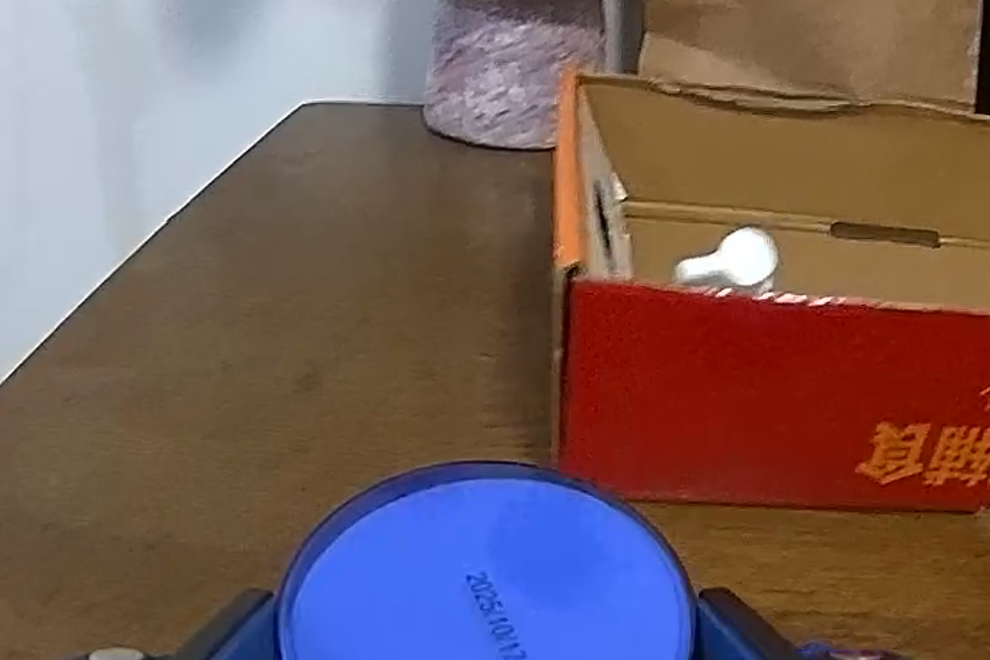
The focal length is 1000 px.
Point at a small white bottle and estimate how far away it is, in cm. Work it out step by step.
Position in the image: (728, 261)
Edge pixels: (691, 257), (779, 262)
Span in pixels = sqrt((779 - 691)^2 + (262 - 257)^2) = 88 px
True span ≈ 2.2 cm
Distance from the camera = focal length * true span / span in pixels = 1000 * 2.2 / 88 = 25.0 cm
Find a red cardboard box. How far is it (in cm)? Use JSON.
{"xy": [965, 409], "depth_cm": 25.4}
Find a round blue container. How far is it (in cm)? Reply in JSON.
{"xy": [482, 636], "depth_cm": 13.9}
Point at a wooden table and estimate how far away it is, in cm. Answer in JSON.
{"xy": [229, 384], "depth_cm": 33.2}
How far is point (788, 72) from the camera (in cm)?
54.7
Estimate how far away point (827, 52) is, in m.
0.533
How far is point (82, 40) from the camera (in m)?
0.680
